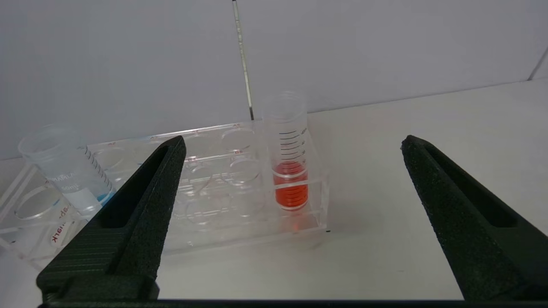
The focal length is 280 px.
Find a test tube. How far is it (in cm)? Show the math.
Position in the image: (54, 150)
Edge pixels: (51, 183), (87, 147)
Span in the image = sqrt((87 - 51)^2 + (183 - 147)^2) = 51 px
Physical span: about 3.0 cm
Depth = focal length * physical span / span in the image = 280 * 3.0 / 51 = 16.5 cm
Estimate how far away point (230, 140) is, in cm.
33.5
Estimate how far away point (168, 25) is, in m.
0.282
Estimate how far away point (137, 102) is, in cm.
33.6
